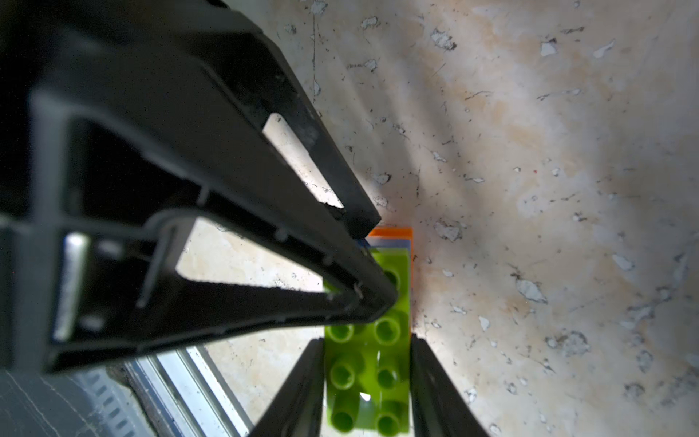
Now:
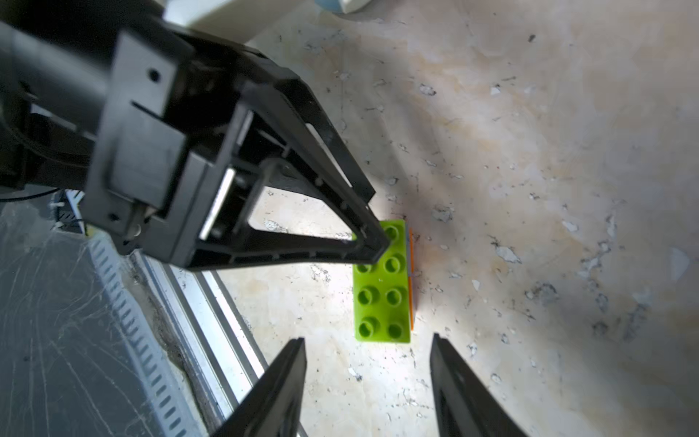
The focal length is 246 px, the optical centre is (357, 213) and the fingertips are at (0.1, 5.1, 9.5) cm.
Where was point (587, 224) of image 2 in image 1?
[646, 262]
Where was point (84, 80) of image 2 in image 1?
out of view
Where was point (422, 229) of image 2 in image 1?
[421, 248]
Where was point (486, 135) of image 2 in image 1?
[524, 121]
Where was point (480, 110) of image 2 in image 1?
[521, 80]
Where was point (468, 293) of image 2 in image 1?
[473, 332]
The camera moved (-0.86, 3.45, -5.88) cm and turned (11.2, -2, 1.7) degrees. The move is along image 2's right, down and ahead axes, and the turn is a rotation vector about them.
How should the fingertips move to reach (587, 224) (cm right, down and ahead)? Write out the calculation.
Match in image 1: (646, 262)
Lens distortion: small
With the camera's turn undone = (646, 262) rotated by (-11.2, 2, -1.7) degrees = (688, 308)
Shift in x = 688 - 587 = 101 px
Pixels from centre = 688 - 357 = 331 px
Depth = (focal length · move right - pixels from centre · move ahead) / shift = (246 · (-0.86) - 331 · (-5.88)) / 101 = (-211.56 - (-1946.28)) / 101 = 1734.72 / 101 = 17.2 cm
Right of the camera = (x - centre x) · depth / focal length = (587 - 357) · 17.2 / 246 = 16.1 cm
Down from the camera = (y - centre y) · depth / focal length = (224 - 213) · 17.2 / 246 = 0.8 cm
From the fingertips = (right, down, depth) - fingertips = (16.1, 0.8, 17.2) - (0.1, 5.1, 9.5) = (16.0, -4.3, 7.7) cm
Between the fingers? no
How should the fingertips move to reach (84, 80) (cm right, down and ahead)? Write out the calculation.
Match in image 1: out of view, so can't triangulate
Estimated depth ≈ 7.5 cm
Right of the camera ≈ -8.4 cm
Down from the camera ≈ -3.8 cm
From the fingertips = (right, down, depth) - fingertips = (-8.4, -3.8, 7.5) - (0.1, 5.1, 9.5) = (-8.5, -8.9, -2.0) cm
Between the fingers? no
